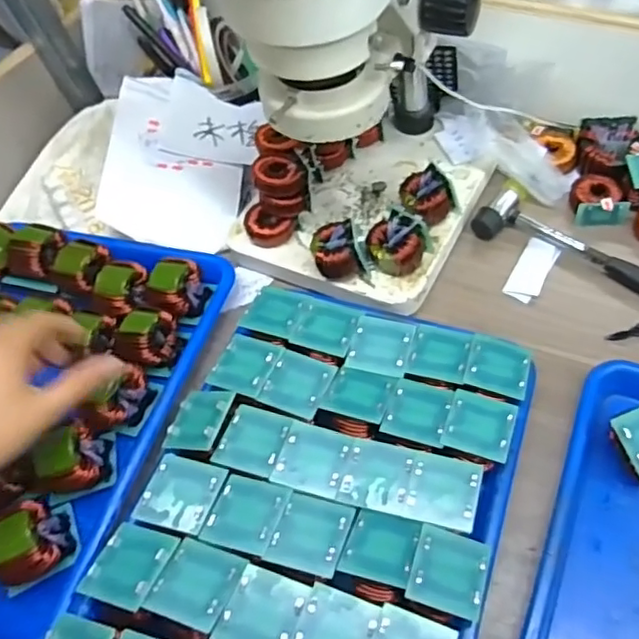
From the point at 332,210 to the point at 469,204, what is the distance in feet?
0.444

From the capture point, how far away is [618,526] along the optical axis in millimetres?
389

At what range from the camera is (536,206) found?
57.5 centimetres

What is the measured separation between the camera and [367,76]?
42.8 centimetres

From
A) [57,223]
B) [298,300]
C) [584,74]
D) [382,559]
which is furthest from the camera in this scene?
[57,223]

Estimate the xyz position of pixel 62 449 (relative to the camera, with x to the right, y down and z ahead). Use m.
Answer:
(-0.168, 0.090, 0.463)

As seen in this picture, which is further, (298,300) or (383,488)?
(298,300)

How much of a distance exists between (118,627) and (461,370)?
26.9 cm

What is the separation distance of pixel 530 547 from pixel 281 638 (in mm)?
175

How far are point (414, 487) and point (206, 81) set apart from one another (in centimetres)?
48.8

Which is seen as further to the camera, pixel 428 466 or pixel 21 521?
pixel 21 521

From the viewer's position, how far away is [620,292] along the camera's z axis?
1.649ft

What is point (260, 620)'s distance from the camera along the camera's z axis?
0.369 metres

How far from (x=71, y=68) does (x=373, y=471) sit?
51.9cm

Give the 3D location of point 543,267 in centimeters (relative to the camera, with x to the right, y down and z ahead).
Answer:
(21.7, -4.9, 52.7)

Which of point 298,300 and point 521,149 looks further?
point 521,149

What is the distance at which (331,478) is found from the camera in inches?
16.08

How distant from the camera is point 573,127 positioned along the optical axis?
59.5cm

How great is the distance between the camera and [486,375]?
422 millimetres

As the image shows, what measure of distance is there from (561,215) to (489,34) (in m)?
0.211

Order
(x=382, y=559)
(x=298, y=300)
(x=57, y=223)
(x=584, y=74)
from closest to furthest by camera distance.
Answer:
(x=382, y=559) → (x=298, y=300) → (x=584, y=74) → (x=57, y=223)

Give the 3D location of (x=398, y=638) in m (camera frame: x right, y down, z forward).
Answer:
(0.051, 0.184, 0.344)

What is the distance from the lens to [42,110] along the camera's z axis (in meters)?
0.658
